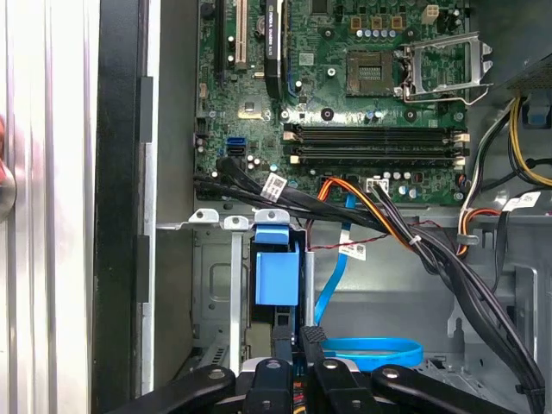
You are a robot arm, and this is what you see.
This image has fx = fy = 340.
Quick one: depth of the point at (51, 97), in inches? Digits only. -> 13.5
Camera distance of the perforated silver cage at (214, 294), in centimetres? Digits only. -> 32.9
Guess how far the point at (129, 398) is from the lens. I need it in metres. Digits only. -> 0.157
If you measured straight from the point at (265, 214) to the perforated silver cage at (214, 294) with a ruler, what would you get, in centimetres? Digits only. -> 18.3
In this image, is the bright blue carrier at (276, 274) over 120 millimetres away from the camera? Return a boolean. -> true
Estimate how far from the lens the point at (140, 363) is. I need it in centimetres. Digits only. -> 16.2
